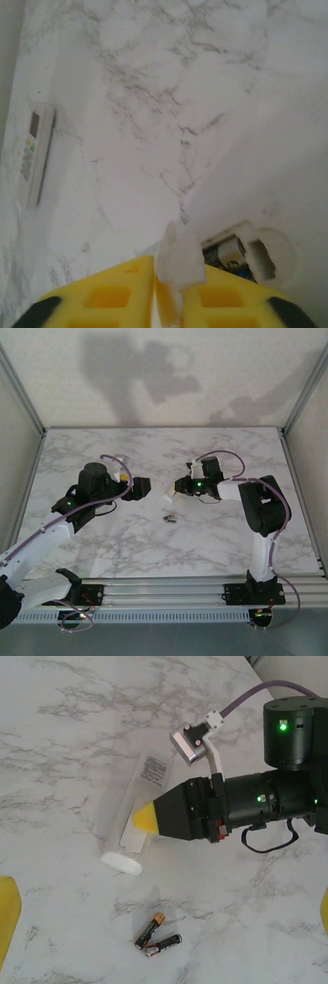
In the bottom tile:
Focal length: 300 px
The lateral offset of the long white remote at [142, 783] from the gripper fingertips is 4.0 cm to the left.
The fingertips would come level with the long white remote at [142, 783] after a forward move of 29.1 cm.
